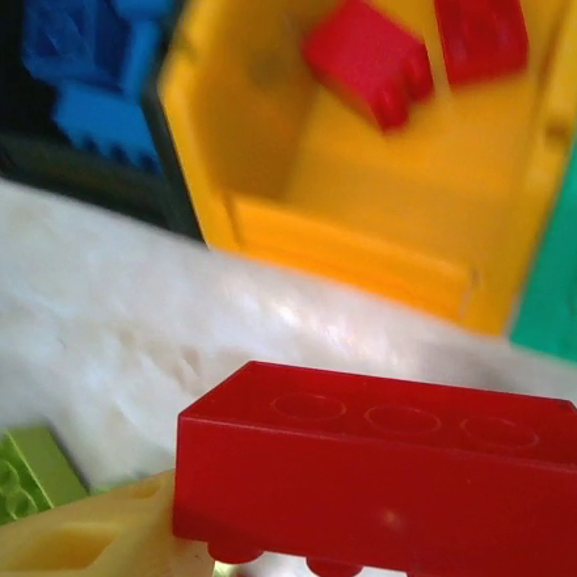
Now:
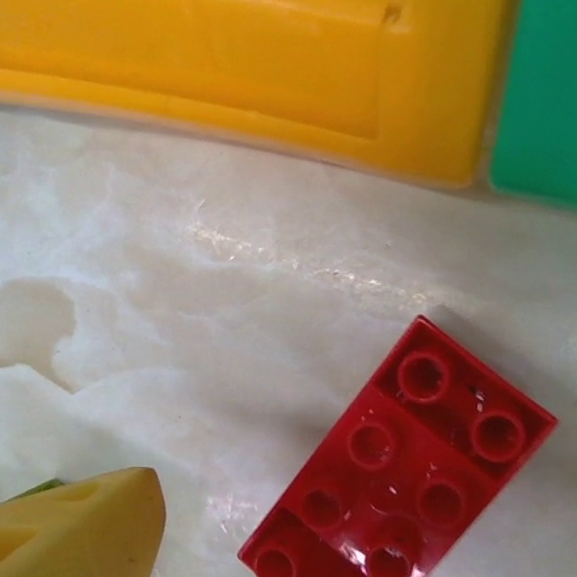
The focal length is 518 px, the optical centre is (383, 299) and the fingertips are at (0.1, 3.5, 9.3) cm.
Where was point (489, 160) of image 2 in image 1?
[508, 332]
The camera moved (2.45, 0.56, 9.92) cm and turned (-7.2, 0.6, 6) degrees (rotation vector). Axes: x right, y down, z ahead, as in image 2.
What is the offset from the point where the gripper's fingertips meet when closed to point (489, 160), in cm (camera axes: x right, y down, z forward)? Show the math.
In image 1: (508, 332)
Lens distortion: small
Corrected for the turn = (508, 332) rotated by (7.2, -0.6, -6) degrees = (502, 254)
Disparity in y = 254 − 160 = 94 px
Pixels from centre = 254 − 299 = -45 px
Depth = (focal length × move down − pixels from centre × move ahead) / disparity = (518 × 0.56 − (-45) × 9.92) / 94 = (290.08 − (-446.4)) / 94 = 736.48 / 94 = 7.8 cm
Right of the camera = (x − centre x) × depth / focal length = (489 − 383) × 7.8 / 518 = 1.6 cm
Down from the camera = (y − centre y) × depth / focal length = (160 − 299) × 7.8 / 518 = -2.1 cm
From the fingertips = (right, down, depth) − fingertips = (1.6, -2.1, 7.8) − (0.1, 3.5, 9.3) = (1.5, -5.6, -1.5) cm
Between the fingers? no
